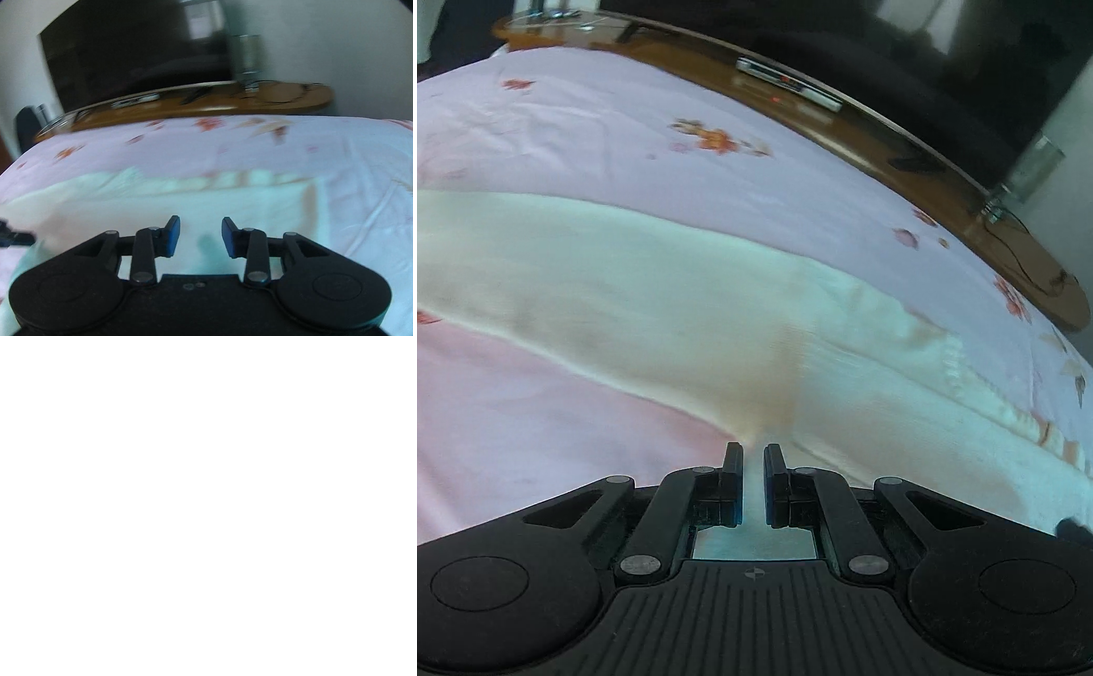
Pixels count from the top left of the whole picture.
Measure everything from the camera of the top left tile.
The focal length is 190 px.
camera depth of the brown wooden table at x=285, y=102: 71.2 cm
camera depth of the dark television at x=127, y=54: 78.8 cm
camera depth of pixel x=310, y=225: 17.8 cm
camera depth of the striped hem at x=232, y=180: 25.4 cm
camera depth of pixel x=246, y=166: 28.7 cm
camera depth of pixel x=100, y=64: 83.7 cm
